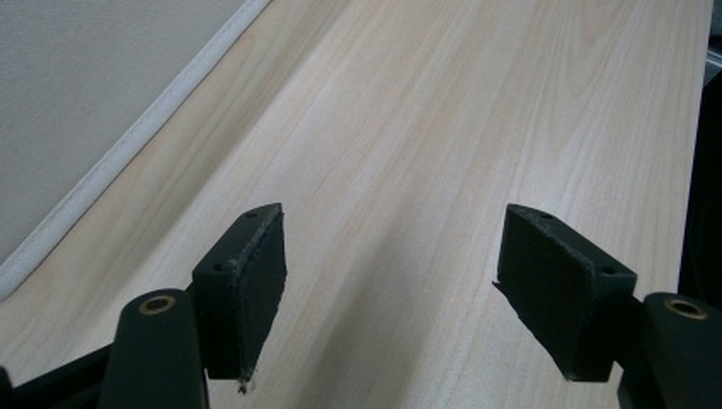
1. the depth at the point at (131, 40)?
It's about 0.139 m away.
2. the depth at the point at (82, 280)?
It's about 0.144 m away.
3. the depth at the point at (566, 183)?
It's about 0.180 m away.
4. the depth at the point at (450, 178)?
It's about 0.175 m away.
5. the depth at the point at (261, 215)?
It's about 0.091 m away.
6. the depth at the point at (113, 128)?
It's about 0.152 m away.
